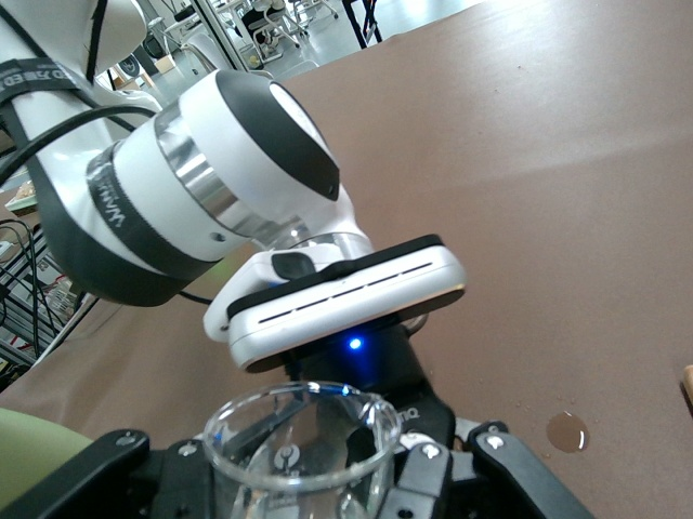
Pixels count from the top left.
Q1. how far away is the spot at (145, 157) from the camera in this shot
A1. Approx. 198 millimetres

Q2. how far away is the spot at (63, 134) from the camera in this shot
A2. Approx. 221 millimetres

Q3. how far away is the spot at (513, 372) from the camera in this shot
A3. Approx. 353 millimetres

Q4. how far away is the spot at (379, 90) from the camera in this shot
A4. Approx. 930 millimetres

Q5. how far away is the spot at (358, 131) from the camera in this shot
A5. Approx. 819 millimetres

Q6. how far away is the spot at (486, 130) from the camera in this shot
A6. Approx. 634 millimetres

